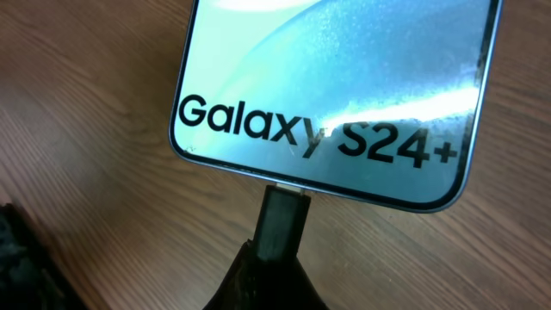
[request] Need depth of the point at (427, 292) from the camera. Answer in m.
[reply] 0.258
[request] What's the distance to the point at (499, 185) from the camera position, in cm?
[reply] 26.4
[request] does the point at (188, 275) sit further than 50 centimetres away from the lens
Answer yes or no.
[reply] No
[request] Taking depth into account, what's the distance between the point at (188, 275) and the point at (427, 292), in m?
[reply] 0.243
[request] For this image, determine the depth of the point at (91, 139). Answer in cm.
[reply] 38.1
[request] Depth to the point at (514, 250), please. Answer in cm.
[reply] 25.1
